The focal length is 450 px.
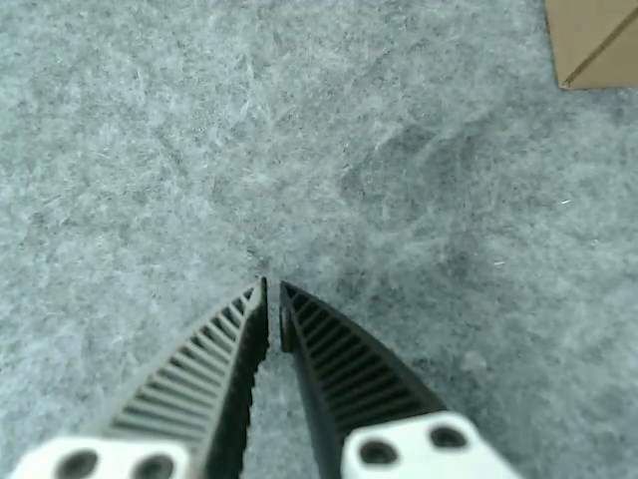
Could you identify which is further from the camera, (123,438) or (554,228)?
(554,228)

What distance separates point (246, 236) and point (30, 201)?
0.254 ft

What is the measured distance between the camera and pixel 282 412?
14.1 cm

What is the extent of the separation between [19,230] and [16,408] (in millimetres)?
59

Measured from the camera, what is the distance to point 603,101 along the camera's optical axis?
0.517ft

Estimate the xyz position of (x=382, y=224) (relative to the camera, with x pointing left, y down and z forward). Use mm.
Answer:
(-22, -7, 151)

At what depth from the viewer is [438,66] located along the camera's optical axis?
16.2 centimetres

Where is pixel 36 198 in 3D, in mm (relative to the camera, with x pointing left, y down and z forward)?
(98, -16, 158)

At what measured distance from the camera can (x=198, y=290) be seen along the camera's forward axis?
0.489 feet

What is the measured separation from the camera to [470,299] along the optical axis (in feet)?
0.477

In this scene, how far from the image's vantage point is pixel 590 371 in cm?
14.0

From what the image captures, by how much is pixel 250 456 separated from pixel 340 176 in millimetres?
95

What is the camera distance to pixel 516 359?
0.464 ft

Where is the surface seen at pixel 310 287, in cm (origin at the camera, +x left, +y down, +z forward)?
(0.3, 1.4, 14.8)

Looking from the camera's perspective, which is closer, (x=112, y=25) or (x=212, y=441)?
(x=212, y=441)

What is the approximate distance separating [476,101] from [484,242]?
51 mm

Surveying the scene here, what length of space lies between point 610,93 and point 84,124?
187 millimetres

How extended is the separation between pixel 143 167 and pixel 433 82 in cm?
10.7

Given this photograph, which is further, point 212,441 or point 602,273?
point 602,273

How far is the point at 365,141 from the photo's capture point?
15.7 centimetres

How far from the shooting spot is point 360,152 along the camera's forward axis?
15.6 centimetres
